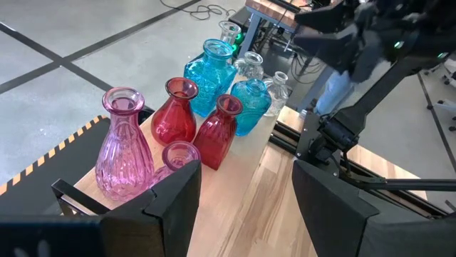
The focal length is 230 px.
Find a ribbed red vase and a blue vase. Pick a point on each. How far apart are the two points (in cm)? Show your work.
Ribbed red vase: at (217, 129), depth ≈ 31.1 cm
Blue vase: at (208, 71), depth ≈ 35.3 cm
Offset across the image ≈ 9.1 cm
Depth offset = 35.3 − 31.1 = 4.2 cm
Distance = √(offset across the image² + depth offset²) = √(9.1² + 4.2²) = 10.0 cm
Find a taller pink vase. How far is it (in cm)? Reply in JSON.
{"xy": [124, 168], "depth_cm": 25.1}
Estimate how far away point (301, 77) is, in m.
2.601
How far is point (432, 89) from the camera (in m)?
3.608
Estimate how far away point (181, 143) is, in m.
0.233
